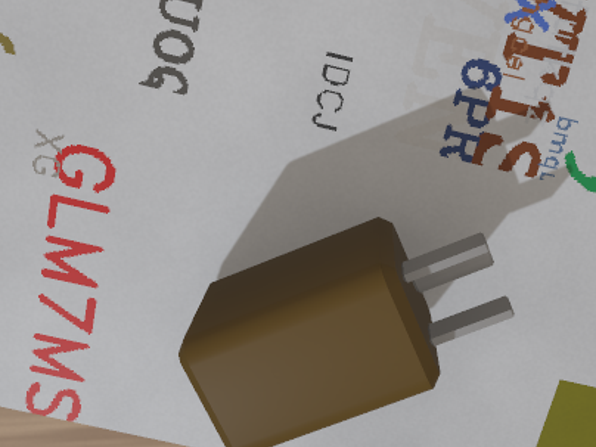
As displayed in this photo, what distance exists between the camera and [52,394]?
0.596ft

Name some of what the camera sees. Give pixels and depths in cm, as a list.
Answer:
- plug (326, 334): 13.8 cm
- book (419, 109): 15.8 cm

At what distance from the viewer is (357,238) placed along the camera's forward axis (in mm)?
154

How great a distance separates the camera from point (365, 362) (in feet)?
0.455

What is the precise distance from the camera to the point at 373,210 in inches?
6.46

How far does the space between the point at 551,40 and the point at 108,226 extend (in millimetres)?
91

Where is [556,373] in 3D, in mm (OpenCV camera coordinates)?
(53, 31, 171)

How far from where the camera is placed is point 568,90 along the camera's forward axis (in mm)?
154

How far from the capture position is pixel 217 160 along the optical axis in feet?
0.537

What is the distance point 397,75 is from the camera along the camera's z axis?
0.512ft

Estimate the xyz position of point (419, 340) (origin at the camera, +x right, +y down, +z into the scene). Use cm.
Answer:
(2.0, 1.9, 13.8)

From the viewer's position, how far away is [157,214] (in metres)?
0.168
